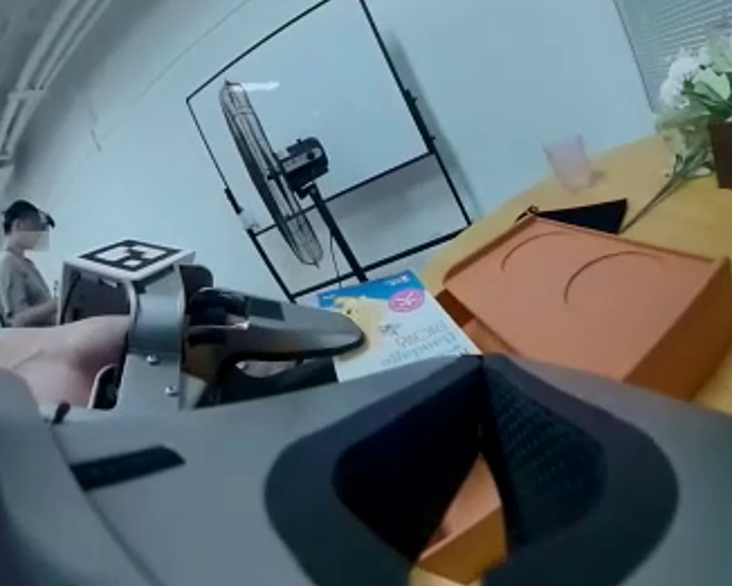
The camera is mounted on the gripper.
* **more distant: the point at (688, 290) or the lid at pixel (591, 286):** The lid at pixel (591, 286).
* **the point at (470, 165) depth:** 1.622 meters.
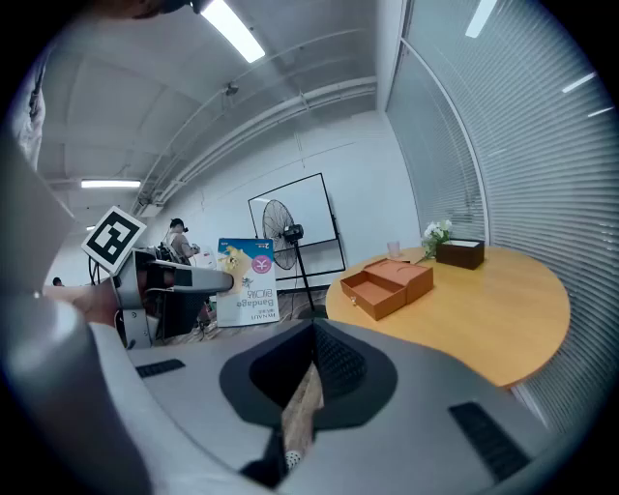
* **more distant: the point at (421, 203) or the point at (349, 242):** The point at (349, 242).
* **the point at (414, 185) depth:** 1.447 meters.
